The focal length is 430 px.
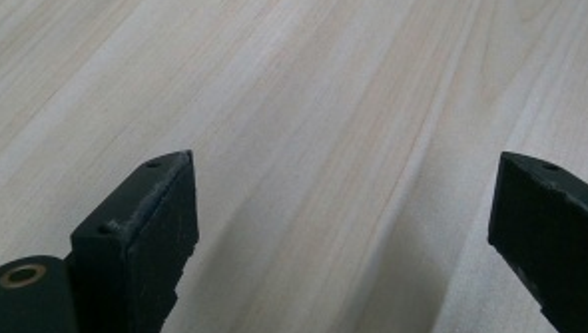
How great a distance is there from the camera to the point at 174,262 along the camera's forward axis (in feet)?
0.28

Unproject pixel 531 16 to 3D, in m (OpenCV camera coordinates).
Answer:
(0.089, -0.056, 0.156)

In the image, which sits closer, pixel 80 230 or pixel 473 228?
pixel 80 230

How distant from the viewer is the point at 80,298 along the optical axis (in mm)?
67

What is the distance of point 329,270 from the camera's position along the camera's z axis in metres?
0.12

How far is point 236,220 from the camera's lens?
12.5 cm

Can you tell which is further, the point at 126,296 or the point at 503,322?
the point at 503,322

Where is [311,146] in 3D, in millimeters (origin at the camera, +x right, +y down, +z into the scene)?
(6, -6, 134)

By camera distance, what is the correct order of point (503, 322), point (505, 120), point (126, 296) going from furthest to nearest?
point (505, 120)
point (503, 322)
point (126, 296)

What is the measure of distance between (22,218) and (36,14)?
71mm

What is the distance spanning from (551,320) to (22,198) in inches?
5.26

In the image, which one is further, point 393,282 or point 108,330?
point 393,282

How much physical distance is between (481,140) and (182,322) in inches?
4.10

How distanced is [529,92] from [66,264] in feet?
0.47

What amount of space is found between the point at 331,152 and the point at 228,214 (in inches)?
1.43

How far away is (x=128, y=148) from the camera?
13.1cm

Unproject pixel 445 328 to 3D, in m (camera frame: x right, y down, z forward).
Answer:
(0.041, 0.044, 0.117)

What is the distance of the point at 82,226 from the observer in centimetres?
6.8

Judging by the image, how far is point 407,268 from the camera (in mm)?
122

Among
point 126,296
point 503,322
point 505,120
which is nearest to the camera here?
point 126,296

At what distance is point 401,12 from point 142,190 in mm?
117

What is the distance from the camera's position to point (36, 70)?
139mm

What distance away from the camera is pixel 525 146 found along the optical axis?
0.449 feet
